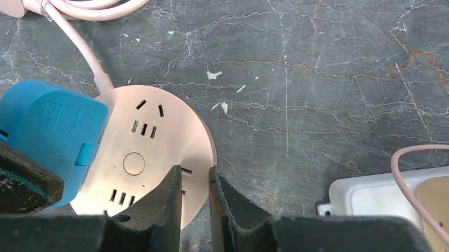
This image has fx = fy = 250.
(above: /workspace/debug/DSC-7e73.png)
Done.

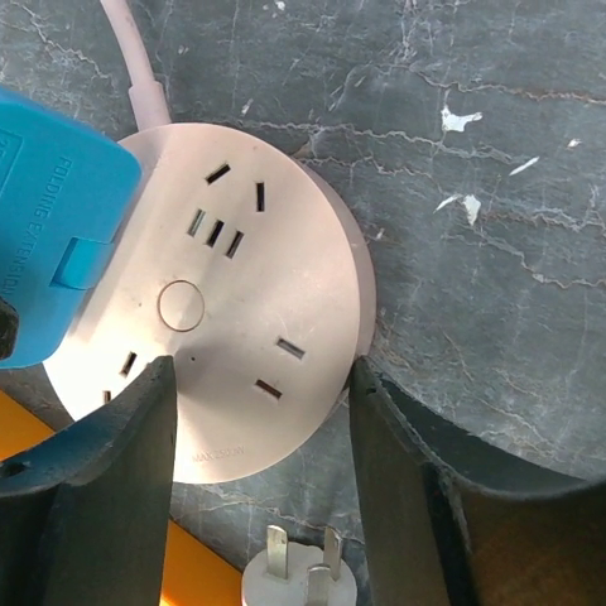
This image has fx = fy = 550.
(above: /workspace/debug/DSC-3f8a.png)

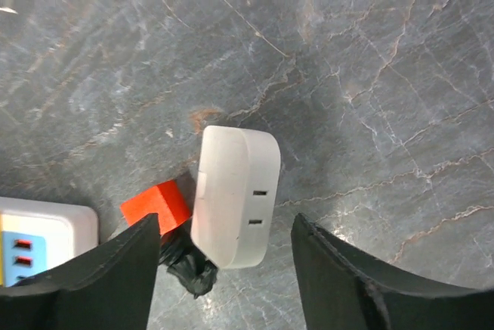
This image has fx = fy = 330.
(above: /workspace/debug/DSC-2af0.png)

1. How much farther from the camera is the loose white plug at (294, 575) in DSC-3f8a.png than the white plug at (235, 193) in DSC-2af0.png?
2.4cm
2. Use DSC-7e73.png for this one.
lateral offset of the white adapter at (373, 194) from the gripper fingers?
right by 9.7cm
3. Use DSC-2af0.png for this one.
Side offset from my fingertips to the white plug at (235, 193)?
right by 0.4cm
